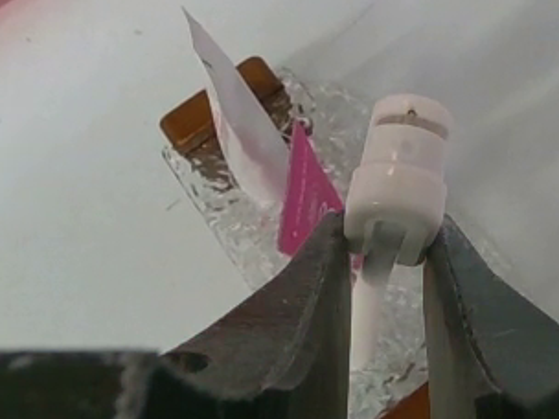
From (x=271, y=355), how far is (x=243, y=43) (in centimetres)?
38.7

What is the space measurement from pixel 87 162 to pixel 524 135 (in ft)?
0.85

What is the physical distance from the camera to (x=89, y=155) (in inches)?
17.73

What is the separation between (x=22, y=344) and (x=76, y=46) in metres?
0.18

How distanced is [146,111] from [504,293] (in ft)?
1.24

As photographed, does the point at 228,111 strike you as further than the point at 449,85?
No

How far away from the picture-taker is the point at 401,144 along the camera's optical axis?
0.376ft

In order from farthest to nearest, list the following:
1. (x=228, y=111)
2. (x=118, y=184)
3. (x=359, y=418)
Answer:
(x=118, y=184) > (x=359, y=418) > (x=228, y=111)

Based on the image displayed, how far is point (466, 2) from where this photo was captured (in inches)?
16.74

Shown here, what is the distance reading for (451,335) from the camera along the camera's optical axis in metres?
0.09

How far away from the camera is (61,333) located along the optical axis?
0.43 meters

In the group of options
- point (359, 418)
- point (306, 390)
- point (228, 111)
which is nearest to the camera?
point (306, 390)

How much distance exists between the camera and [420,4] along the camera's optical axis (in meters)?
0.43

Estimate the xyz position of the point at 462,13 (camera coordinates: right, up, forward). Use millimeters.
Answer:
(112, 120, 424)

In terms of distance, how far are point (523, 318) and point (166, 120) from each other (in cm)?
28.4

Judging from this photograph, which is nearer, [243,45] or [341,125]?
[341,125]

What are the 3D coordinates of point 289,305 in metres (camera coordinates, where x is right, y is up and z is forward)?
(0.002, -0.013, 0.097)

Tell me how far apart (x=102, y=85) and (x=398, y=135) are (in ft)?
1.23

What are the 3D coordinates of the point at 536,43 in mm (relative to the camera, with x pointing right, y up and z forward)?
(153, 100, 409)

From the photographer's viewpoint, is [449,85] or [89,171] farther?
[89,171]

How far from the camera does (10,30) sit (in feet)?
1.59

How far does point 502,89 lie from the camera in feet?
1.33

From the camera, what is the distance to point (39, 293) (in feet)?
1.43
